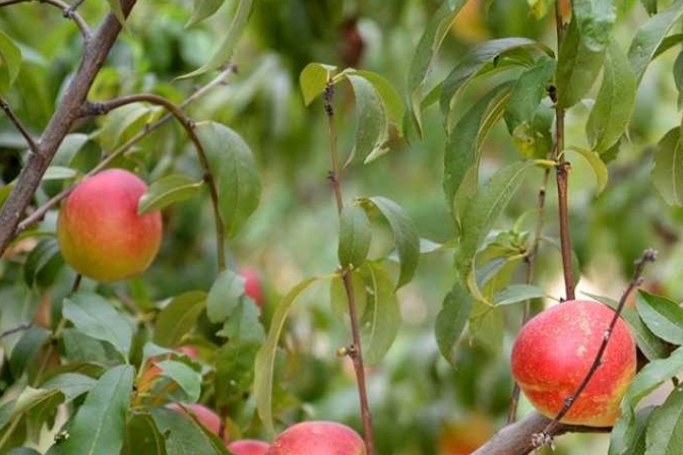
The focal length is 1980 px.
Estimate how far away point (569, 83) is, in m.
1.06
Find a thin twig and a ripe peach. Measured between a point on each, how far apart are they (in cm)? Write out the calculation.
Thin twig: pixel (352, 310), depth ≈ 117.0 cm
Ripe peach: pixel (572, 361), depth ≈ 107.5 cm
Gap across the image ≈ 13.3 cm
Depth gap = 117.0 − 107.5 = 9.5 cm
Total distance = √(gap across the image² + depth gap²) = √(13.3² + 9.5²) = 16.3 cm
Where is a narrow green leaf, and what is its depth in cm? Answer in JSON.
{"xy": [94, 445], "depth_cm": 109.6}
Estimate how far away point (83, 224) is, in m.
1.29
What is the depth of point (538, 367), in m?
1.08
